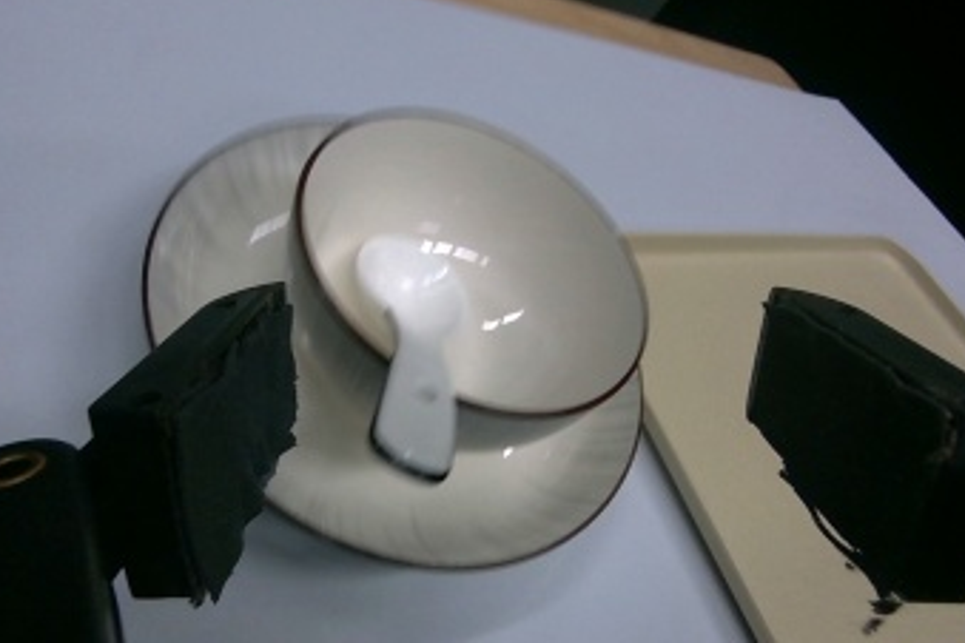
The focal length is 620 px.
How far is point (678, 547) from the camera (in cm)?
24.2
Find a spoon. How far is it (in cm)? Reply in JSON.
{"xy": [422, 422], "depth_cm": 12.4}
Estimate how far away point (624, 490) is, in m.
0.246
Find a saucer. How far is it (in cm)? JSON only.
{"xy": [536, 479], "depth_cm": 20.9}
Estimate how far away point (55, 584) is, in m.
0.049
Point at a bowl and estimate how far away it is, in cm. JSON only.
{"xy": [419, 174], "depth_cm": 21.5}
